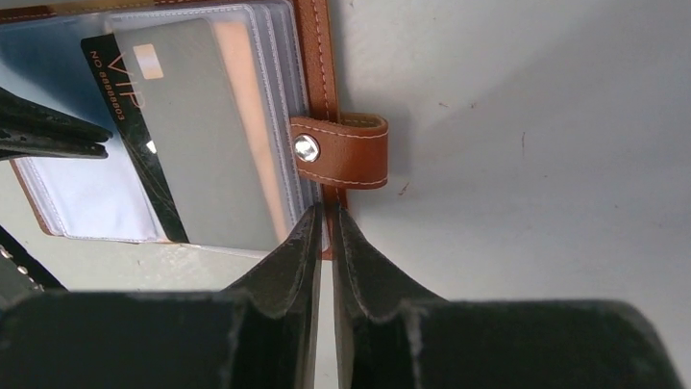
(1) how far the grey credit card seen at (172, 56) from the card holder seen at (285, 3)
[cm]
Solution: 3.9 cm
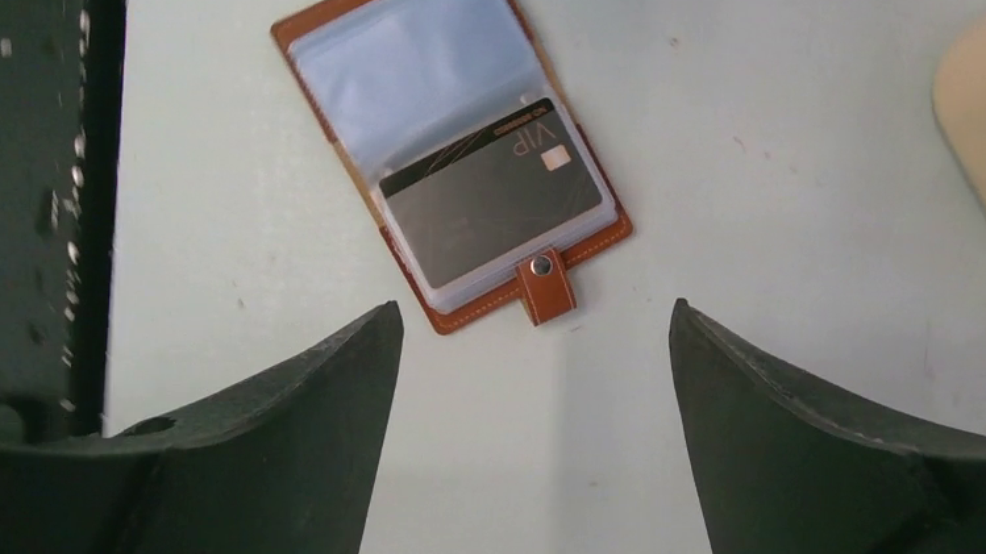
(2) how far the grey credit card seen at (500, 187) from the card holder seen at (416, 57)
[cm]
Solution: 6.8 cm
